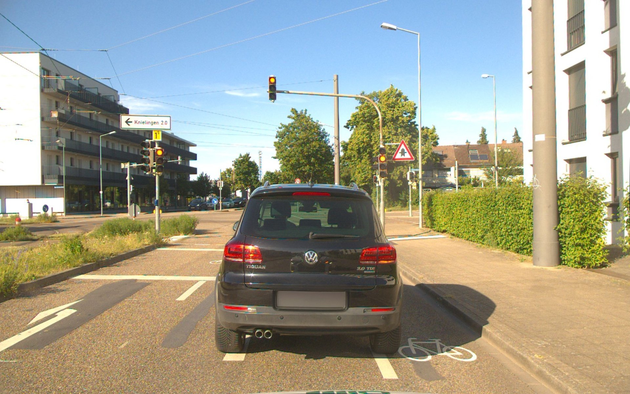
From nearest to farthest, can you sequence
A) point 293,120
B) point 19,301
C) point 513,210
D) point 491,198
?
point 19,301, point 513,210, point 491,198, point 293,120

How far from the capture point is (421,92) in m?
23.7

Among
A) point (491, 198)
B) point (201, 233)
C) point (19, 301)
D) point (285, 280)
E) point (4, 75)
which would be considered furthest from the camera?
point (4, 75)

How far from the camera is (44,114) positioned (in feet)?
184

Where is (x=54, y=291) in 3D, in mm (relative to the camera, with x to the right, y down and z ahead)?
(-4250, 1485, 8476)

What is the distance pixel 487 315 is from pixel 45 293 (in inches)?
261

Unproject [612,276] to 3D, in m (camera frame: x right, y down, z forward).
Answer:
(5.04, 1.36, 9.13)

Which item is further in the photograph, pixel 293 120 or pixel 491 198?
pixel 293 120

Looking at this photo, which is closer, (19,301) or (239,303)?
(239,303)

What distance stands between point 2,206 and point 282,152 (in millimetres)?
32485

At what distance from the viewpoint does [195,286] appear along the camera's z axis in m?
9.14

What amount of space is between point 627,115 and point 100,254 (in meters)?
13.9

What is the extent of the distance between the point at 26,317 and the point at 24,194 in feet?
191

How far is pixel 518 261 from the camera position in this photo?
11568 mm

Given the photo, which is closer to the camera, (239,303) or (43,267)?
(239,303)

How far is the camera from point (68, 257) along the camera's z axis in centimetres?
1112

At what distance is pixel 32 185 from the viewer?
55.4 metres

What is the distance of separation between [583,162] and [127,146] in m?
72.5

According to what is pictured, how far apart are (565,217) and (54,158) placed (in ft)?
191

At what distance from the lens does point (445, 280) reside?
929 cm

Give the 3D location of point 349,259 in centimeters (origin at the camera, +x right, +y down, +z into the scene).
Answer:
(26, 55, 466)

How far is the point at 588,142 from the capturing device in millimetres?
16283

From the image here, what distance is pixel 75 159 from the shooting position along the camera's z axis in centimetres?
6287
